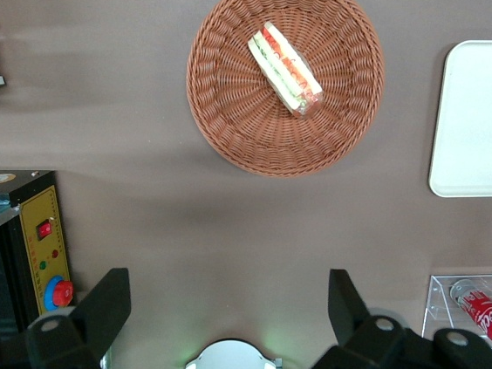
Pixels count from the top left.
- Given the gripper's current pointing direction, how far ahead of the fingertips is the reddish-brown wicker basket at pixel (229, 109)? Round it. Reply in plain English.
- Approximately 16 in.
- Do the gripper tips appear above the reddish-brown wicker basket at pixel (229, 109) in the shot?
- No.
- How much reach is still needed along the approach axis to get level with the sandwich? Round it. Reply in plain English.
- Around 12 in to go.
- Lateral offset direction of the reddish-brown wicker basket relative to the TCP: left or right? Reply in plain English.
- Left for the reddish-brown wicker basket.
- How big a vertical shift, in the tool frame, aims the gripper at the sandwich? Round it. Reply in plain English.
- Looks like 5 in up.
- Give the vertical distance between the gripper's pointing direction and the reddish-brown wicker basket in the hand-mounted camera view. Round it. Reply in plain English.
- 3 in up in the tool frame.
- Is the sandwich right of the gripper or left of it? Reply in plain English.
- It's right for the sandwich.
